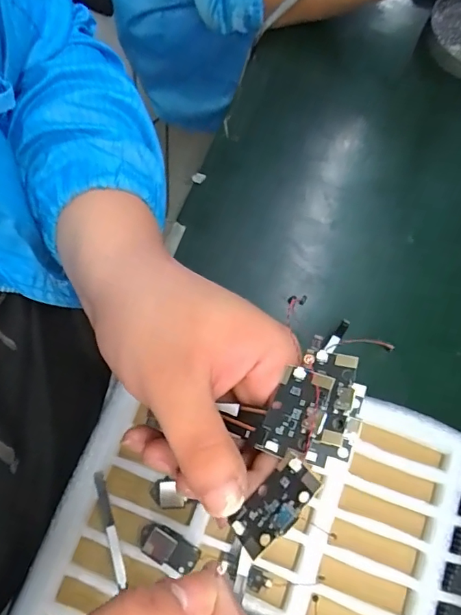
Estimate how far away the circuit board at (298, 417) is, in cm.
18.7
